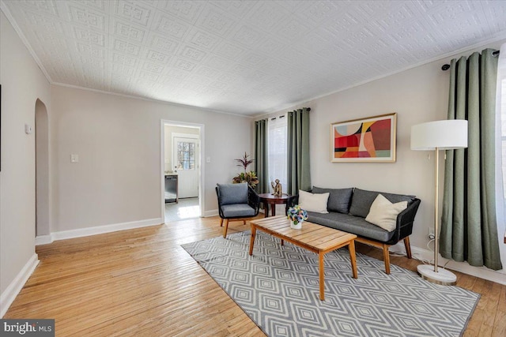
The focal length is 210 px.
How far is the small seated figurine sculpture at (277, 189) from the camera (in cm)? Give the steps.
Edges: (275, 178), (277, 197)
True span ≈ 36.0 cm
Span in the image = √((277 − 275)² + (197 − 178)²) = 19 px
Depth = focal length × true span ÷ span in the image = 210 × 36.0 ÷ 19 = 397.9 cm
